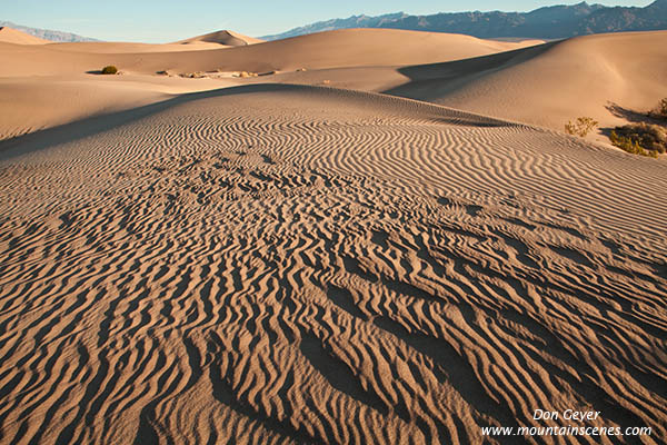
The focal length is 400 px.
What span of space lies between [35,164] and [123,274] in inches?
332

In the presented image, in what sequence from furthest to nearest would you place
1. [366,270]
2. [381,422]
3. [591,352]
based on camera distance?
[366,270]
[591,352]
[381,422]

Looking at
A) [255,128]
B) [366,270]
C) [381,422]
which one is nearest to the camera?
[381,422]

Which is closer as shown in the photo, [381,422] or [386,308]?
[381,422]

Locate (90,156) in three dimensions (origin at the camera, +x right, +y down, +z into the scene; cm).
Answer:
(-674, -184, 1119)

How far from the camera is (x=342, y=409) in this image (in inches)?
117

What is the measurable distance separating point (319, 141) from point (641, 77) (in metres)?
21.8

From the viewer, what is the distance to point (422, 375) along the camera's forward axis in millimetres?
3236

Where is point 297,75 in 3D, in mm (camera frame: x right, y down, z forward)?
(-3340, -13618, 37250)

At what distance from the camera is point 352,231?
588 centimetres

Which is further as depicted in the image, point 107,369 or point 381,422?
point 107,369

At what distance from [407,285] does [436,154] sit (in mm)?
6110

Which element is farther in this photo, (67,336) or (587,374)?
(67,336)

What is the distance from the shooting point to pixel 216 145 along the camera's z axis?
11.4 meters

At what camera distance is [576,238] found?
5406mm

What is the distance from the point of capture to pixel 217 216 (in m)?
6.68

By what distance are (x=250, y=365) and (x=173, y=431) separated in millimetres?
749

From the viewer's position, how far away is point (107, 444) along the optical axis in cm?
279

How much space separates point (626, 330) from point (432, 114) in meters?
13.1

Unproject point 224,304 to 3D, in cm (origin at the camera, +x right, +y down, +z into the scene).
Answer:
(-117, 87, 429)

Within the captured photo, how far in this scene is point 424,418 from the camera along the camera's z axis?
2877 millimetres

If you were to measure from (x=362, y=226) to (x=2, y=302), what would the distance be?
14.8 feet

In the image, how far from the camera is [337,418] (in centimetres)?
289
